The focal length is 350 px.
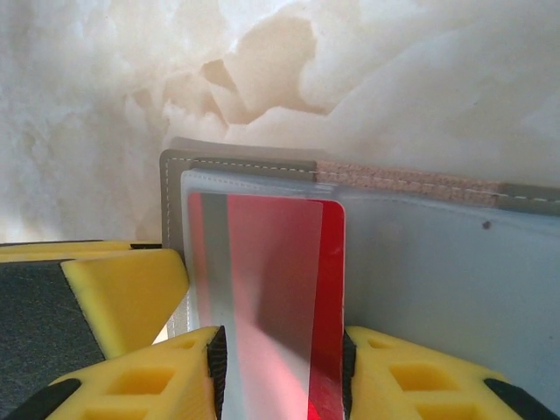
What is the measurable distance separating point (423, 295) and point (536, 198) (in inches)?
1.29

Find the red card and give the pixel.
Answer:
(280, 263)

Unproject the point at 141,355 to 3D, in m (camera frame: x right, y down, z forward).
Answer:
(-0.030, 0.030, 0.073)

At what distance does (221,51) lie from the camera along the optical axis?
105 mm

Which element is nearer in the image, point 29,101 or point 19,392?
point 19,392

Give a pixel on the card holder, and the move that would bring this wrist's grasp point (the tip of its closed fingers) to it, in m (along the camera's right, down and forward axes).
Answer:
[176, 167], offset (-0.038, -0.052, 0.032)

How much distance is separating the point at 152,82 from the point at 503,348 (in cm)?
13.2

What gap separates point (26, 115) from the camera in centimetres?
17.6

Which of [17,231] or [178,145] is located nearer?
[178,145]

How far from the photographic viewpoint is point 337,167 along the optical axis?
3.67 inches

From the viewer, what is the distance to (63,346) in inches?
3.26

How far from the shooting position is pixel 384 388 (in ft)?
0.199

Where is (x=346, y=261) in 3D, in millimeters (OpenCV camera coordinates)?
(18, 13, 93)

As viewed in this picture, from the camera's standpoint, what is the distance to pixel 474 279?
0.257 ft

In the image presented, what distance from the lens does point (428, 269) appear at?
0.274 feet

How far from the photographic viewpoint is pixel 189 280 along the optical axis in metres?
0.126

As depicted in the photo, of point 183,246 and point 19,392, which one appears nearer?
point 19,392

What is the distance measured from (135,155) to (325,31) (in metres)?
0.089

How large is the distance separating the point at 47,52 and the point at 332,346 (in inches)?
6.79
